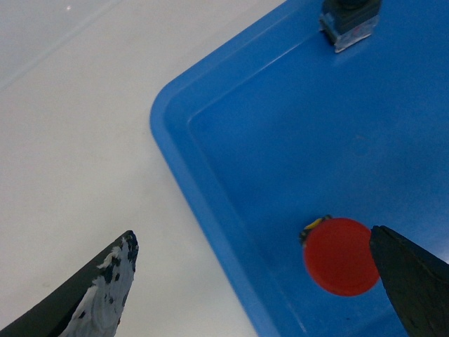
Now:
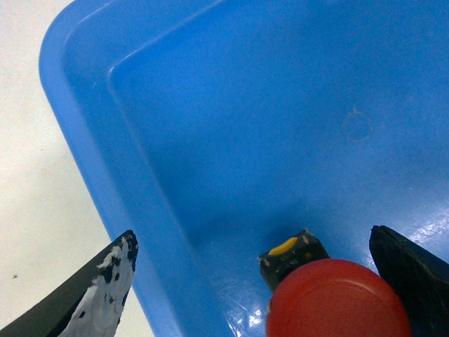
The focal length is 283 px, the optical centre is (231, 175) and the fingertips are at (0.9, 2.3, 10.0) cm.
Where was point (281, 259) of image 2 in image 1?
[312, 231]
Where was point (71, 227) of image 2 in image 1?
[168, 226]
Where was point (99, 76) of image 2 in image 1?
[182, 125]
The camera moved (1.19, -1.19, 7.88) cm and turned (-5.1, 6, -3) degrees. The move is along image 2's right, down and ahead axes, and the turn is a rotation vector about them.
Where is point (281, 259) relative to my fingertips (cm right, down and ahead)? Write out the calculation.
Match in image 1: (312, 231)
Lens distortion: small
Corrected for the turn = (312, 231) rotated by (5.1, -6, 3) degrees = (278, 207)
Shift in y = 207 − 259 = -52 px
Pixels from centre = 207 − 175 = 32 px
Depth = (focal length × move down − pixels from centre × move ahead) ÷ shift = (283 × (-1.19) − 32 × 7.88) ÷ (-52) = (-336.77 − 252.16) ÷ (-52) = -588.93 ÷ (-52) = 11.3 cm
Right of the camera = (x − centre x) × depth ÷ focal length = (281 − 231) × 11.3 ÷ 283 = 2.0 cm
Down from the camera = (y − centre y) × depth ÷ focal length = (259 − 175) × 11.3 ÷ 283 = 3.4 cm
Offset = (right, down, depth) − fingertips = (2.0, 3.4, 11.3) − (0.9, 2.3, 10.0) = (1.1, 1.1, 1.3) cm
Between the fingers? maybe
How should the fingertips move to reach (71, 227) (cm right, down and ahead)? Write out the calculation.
Match in image 1: (168, 226)
Lens distortion: small
Corrected for the turn = (168, 226) rotated by (5.1, -6, 3) degrees = (135, 197)
Shift in x = 135 − 71 = 64 px
Pixels from centre = 135 − 231 = -96 px
Depth = (focal length × move right − pixels from centre × move ahead) ÷ shift = (283 × 1.19 − (-96) × 7.88) ÷ 64 = (336.77 − (-756.48)) ÷ 64 = 1093.25 ÷ 64 = 17.1 cm
Right of the camera = (x − centre x) × depth ÷ focal length = (71 − 231) × 17.1 ÷ 283 = -9.7 cm
Down from the camera = (y − centre y) × depth ÷ focal length = (227 − 175) × 17.1 ÷ 283 = 3.1 cm
Offset = (right, down, depth) − fingertips = (-9.7, 3.1, 17.1) − (0.9, 2.3, 10.0) = (-10.6, 0.8, 7.1) cm
Between the fingers? no
